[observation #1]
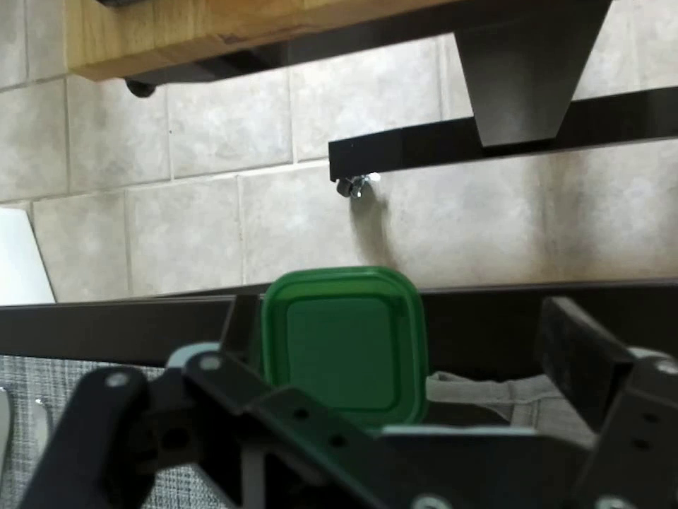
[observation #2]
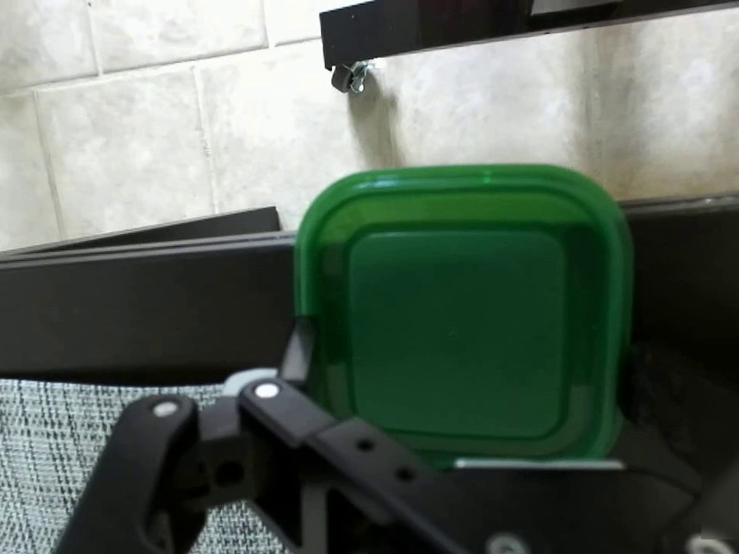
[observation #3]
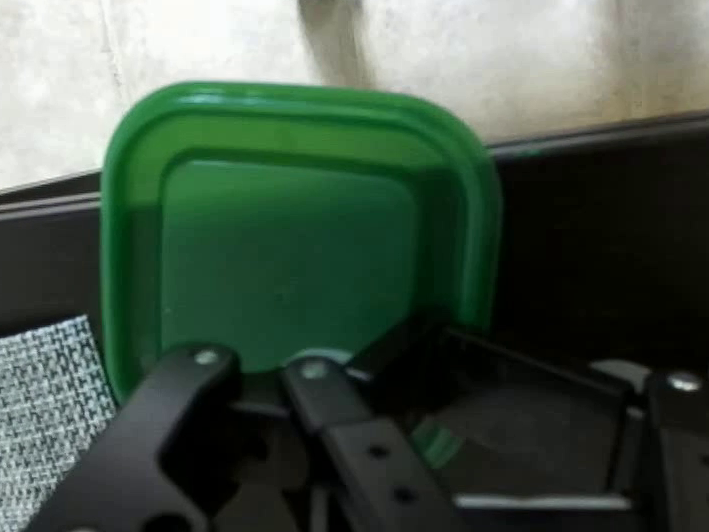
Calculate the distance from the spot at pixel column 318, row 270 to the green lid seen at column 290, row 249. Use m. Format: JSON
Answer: {"answer_m": 0.007}
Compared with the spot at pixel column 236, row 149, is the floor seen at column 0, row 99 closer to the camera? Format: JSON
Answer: {"answer": false}
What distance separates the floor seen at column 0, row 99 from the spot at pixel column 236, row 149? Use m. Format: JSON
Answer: {"answer_m": 0.949}
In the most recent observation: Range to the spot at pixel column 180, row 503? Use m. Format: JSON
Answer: {"answer_m": 0.093}
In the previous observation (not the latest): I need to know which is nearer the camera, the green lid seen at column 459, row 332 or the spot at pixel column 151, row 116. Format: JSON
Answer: {"answer": "green lid seen at column 459, row 332"}
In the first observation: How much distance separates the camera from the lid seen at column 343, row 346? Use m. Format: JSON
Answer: {"answer_m": 0.272}
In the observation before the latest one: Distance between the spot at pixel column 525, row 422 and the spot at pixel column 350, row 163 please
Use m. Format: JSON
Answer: {"answer_m": 0.772}
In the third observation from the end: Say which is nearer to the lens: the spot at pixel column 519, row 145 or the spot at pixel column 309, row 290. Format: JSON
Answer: {"answer": "spot at pixel column 309, row 290"}
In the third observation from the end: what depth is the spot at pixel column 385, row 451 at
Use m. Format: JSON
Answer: {"answer_m": 0.079}
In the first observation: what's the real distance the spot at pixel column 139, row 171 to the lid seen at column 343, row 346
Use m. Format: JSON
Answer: {"answer_m": 1.067}
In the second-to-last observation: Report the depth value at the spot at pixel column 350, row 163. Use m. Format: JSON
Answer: {"answer_m": 0.892}
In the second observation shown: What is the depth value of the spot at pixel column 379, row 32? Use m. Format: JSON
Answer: {"answer_m": 0.713}
